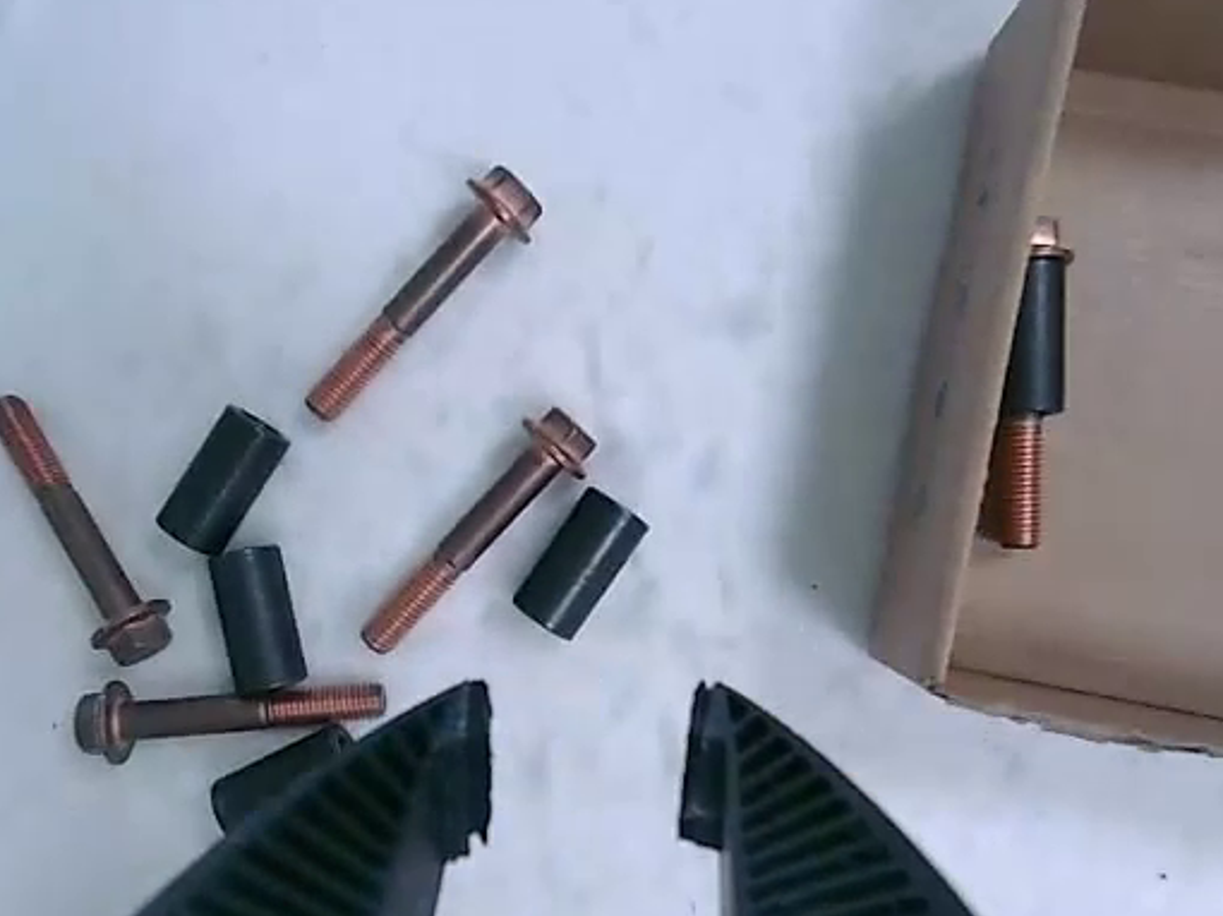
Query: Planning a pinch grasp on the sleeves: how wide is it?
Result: 0.017 m
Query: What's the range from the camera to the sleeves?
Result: 0.262 m
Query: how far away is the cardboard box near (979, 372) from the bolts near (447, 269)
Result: 0.123 m
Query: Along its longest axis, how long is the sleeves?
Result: 0.036 m
